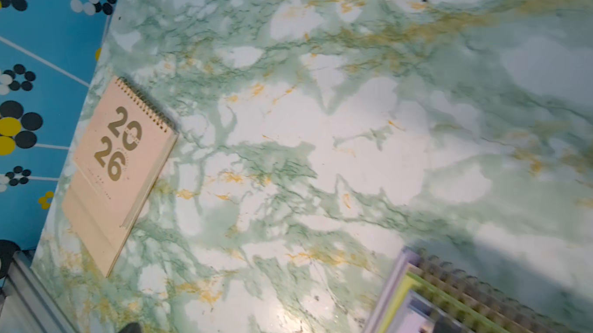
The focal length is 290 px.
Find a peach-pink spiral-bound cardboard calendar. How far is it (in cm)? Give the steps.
Position in the image: (120, 155)
Opposite edges: (79, 237), (147, 101)
Size in pixels = sqrt((147 - 79)^2 + (237 - 101)^2) = 152 px
True size: about 21.3 cm
Depth = focal length * true size / size in pixels = 290 * 21.3 / 152 = 40.6 cm
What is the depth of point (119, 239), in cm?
38.0
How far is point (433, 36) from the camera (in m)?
0.242
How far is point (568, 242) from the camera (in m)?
0.192
